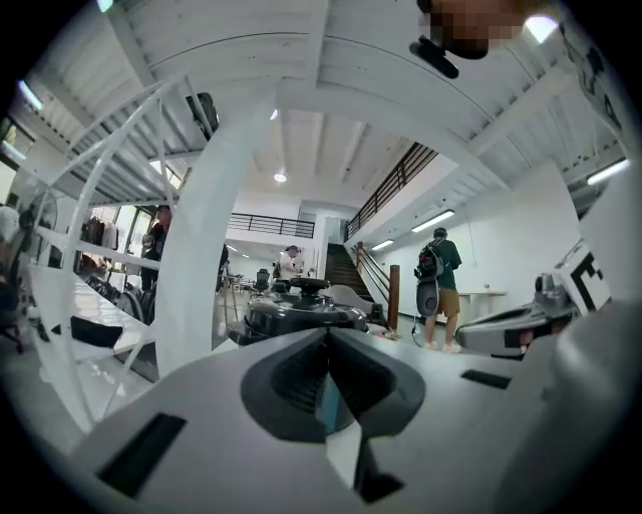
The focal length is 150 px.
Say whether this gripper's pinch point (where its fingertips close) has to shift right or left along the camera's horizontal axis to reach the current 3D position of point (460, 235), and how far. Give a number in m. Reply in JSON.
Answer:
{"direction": "right", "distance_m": 2.779}

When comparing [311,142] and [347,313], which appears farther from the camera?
[311,142]

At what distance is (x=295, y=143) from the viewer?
5235 mm

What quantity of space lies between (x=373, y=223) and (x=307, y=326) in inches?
166.11

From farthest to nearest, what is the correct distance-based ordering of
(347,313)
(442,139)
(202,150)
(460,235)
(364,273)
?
(364,273)
(460,235)
(442,139)
(202,150)
(347,313)

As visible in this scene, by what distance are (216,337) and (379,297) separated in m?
3.353

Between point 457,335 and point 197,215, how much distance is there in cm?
334.0

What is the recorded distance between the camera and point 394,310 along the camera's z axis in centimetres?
266.8

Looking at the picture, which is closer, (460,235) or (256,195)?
(460,235)

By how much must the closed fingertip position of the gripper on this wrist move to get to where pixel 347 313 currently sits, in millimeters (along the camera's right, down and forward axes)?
(28, 37, 119)

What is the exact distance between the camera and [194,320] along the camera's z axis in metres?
0.568

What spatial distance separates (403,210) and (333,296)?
8.052 feet

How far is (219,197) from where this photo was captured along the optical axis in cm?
69.3

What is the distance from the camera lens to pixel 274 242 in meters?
6.165

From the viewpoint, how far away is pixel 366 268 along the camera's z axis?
168.35 inches

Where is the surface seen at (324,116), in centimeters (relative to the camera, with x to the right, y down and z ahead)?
(-0.3, -473.5, 407.2)

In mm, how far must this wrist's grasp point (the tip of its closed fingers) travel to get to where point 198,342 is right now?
900

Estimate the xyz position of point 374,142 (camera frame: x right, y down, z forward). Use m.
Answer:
(1.852, -4.241, 4.689)

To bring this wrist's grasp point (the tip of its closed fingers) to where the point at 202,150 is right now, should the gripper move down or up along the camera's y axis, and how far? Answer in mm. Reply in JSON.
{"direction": "up", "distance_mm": 823}

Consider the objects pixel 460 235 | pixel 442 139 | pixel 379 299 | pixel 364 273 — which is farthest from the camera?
pixel 364 273

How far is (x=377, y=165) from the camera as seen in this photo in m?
5.745

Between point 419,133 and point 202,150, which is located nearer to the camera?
point 202,150

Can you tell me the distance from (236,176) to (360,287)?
3754 mm

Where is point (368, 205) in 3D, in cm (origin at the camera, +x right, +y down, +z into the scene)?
(148.2, -172.5, 485.6)

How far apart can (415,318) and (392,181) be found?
11.565 ft

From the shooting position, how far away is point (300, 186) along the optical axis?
6942mm

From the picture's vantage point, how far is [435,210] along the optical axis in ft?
9.402
